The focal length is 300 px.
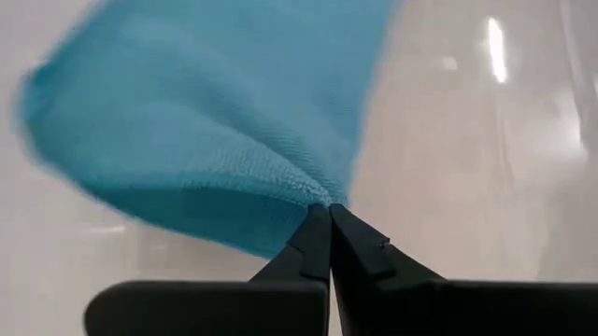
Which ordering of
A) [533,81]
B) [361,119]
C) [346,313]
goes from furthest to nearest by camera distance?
1. [533,81]
2. [361,119]
3. [346,313]

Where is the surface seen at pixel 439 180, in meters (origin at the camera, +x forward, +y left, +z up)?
(0.215, -0.099, -0.007)

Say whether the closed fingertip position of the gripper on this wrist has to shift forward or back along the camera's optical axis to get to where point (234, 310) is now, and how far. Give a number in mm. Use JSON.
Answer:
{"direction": "back", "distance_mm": 74}

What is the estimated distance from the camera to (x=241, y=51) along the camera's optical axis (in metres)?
0.182

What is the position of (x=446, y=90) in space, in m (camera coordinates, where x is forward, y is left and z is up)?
(0.230, -0.111, 0.062)

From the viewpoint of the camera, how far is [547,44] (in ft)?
0.878

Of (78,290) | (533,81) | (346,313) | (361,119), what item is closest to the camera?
(346,313)

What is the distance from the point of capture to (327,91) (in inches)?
7.84

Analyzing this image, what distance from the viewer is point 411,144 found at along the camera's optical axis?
214 mm

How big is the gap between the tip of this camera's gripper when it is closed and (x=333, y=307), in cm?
9.2

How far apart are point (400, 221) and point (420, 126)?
0.071 meters

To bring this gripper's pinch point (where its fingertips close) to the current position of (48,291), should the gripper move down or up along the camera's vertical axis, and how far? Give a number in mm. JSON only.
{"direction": "down", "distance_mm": 39}

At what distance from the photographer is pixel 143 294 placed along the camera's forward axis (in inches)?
1.39

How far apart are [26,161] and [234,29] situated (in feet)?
0.433

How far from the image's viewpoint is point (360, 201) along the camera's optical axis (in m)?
0.195

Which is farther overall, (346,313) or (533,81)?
(533,81)

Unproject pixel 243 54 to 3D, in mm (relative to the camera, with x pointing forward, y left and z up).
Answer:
(182, 35, 71)

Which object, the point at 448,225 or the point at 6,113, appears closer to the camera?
the point at 6,113

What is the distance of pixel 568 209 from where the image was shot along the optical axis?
243mm

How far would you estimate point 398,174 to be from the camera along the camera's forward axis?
0.207m

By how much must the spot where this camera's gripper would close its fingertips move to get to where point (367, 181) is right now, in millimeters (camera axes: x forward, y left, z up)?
(91, -34, 12)

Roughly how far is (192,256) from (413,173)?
152 millimetres

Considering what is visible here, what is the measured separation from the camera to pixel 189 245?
165 millimetres

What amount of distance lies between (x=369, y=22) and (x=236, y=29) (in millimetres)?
98

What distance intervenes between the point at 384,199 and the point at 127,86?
0.541 ft

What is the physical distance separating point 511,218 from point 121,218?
0.863 feet
